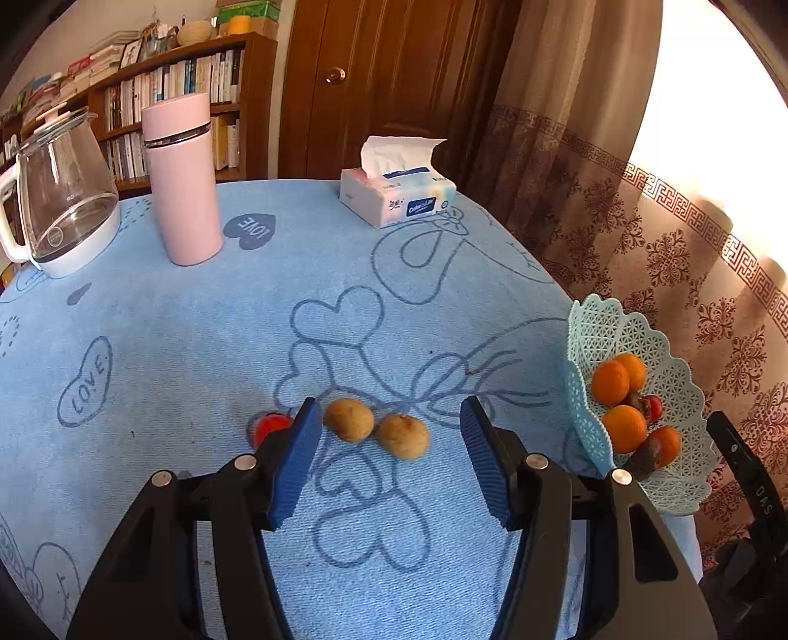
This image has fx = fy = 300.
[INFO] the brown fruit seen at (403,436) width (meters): 0.029
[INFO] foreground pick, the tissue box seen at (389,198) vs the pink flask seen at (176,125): pink flask
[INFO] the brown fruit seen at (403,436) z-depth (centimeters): 15.7
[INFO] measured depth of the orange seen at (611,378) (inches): 7.8
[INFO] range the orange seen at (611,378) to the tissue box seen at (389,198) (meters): 0.284
